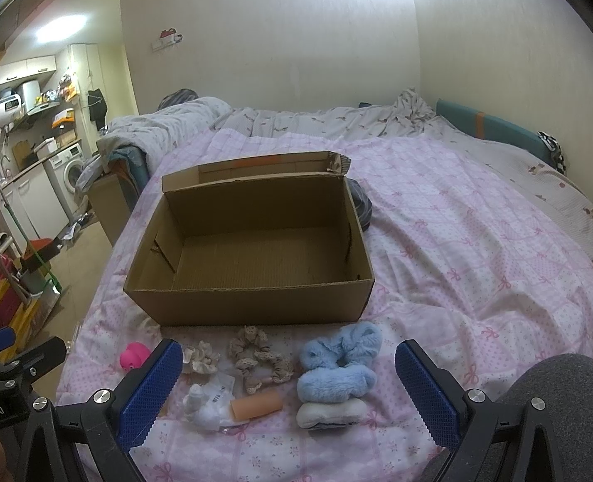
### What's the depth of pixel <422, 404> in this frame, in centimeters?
About 7.2 cm

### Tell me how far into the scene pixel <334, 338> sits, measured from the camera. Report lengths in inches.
About 9.3 in

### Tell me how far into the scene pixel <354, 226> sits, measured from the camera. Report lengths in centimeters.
About 31.1 cm

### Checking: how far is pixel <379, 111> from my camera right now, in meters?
About 1.409 m

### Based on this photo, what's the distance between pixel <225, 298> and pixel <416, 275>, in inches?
About 11.0 in

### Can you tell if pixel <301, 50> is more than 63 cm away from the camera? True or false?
True

